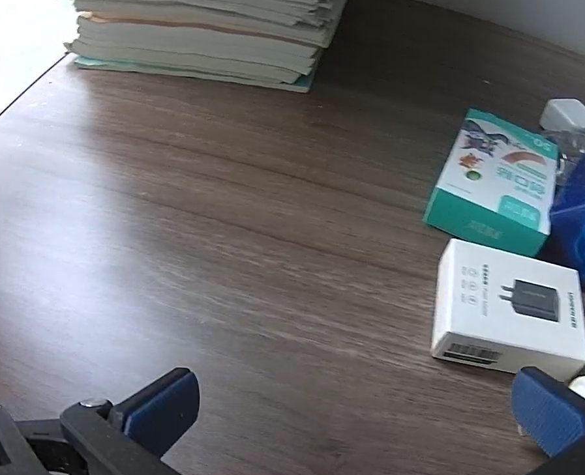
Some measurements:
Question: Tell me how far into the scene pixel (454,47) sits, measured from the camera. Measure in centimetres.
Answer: Roughly 44.6 cm from the viewpoint.

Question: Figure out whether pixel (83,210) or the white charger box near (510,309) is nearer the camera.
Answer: The nearer one is the white charger box near (510,309).

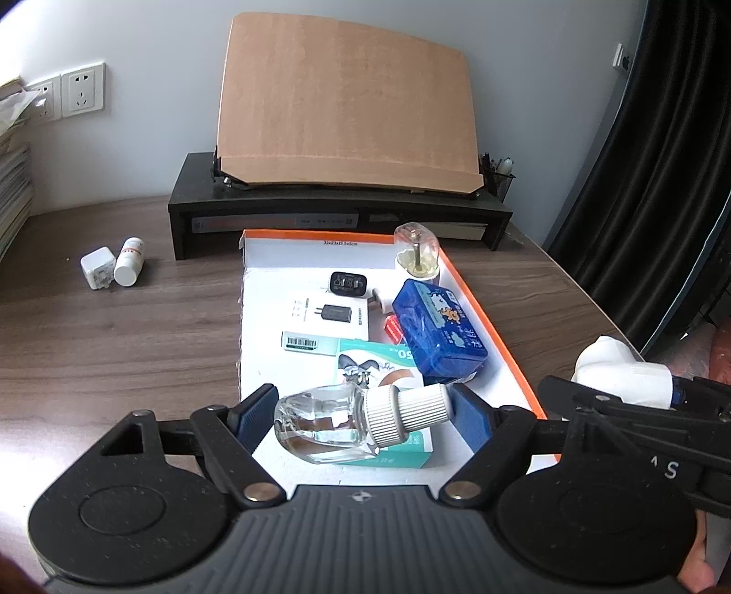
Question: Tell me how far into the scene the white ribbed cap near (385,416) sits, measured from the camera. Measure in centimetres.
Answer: Roughly 12.3 cm from the viewpoint.

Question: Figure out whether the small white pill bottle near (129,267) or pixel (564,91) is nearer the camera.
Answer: The nearer one is the small white pill bottle near (129,267).

